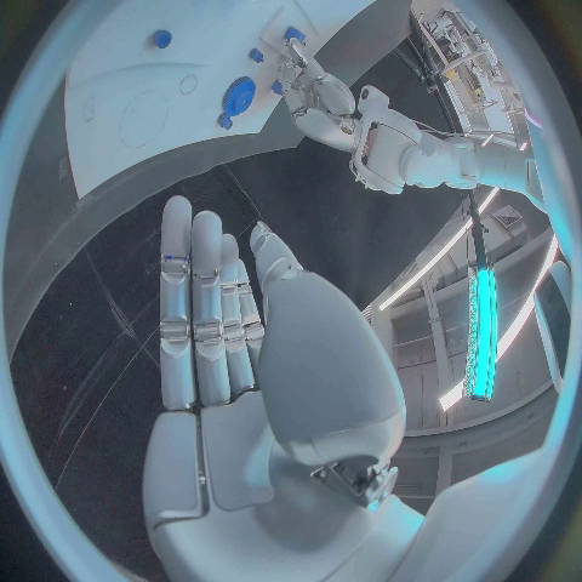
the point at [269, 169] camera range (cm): 87.5
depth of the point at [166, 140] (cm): 15.4
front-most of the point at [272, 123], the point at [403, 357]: point at [272, 123]
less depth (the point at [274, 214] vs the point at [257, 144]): point at [257, 144]
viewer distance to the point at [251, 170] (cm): 88.3
